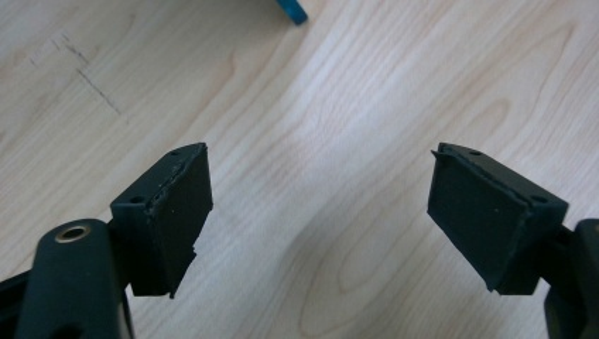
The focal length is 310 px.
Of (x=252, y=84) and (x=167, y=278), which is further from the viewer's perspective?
(x=252, y=84)

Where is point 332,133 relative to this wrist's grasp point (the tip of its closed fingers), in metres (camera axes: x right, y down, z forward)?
(0.011, -0.013, 0.038)

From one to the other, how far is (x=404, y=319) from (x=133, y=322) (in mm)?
113

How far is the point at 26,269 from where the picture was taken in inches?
6.12

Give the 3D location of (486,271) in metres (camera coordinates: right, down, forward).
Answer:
(0.047, 0.026, 0.077)

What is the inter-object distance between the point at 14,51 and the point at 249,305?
271mm

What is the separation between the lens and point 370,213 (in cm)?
12.8

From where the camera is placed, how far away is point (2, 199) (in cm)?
17.8

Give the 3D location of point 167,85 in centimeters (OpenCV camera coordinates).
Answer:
(-7.9, -5.0, 18.3)

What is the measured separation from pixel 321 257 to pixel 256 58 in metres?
0.116

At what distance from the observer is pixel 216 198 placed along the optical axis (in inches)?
5.78

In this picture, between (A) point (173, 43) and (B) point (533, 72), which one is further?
(A) point (173, 43)

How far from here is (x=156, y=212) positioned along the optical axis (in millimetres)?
68

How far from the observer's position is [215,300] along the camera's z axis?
0.129 m

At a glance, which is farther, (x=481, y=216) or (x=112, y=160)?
(x=112, y=160)

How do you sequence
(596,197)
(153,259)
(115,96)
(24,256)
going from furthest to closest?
(115,96) > (24,256) > (596,197) > (153,259)

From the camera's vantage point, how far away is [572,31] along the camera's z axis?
138mm

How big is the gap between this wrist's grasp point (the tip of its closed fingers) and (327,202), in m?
0.033

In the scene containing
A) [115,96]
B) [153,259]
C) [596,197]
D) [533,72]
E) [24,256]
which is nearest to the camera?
[153,259]

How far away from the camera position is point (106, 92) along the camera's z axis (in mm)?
193

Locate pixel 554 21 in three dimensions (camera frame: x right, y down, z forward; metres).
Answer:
(0.119, -0.069, 0.142)

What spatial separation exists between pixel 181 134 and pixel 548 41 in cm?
18.4

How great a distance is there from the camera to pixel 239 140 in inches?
6.16

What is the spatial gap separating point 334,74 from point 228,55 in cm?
6.6

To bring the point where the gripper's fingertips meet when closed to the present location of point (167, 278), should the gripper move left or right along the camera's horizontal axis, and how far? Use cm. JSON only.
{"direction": "left", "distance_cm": 3.6}

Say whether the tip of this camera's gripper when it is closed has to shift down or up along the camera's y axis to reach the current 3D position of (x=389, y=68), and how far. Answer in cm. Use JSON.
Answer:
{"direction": "up", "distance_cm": 4.6}

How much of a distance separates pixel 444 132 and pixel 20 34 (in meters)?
0.319
